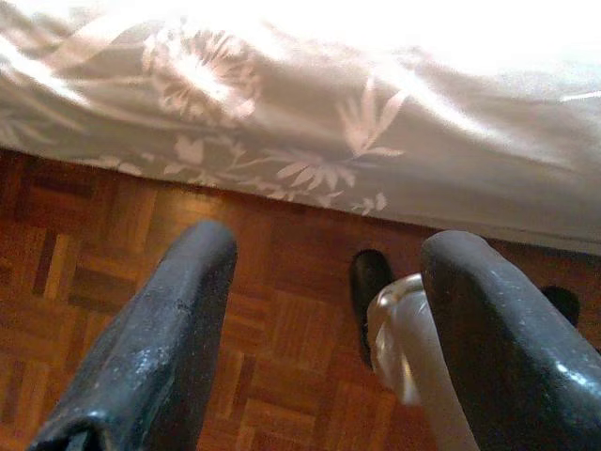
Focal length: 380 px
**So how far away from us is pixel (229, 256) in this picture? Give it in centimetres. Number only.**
9.4

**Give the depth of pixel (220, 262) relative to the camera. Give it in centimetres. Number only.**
8.5

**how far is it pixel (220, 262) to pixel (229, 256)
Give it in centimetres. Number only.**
0.9

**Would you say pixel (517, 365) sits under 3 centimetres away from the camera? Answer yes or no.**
no

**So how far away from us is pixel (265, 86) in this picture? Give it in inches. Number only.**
10.6

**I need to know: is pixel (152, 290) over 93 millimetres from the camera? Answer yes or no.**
no

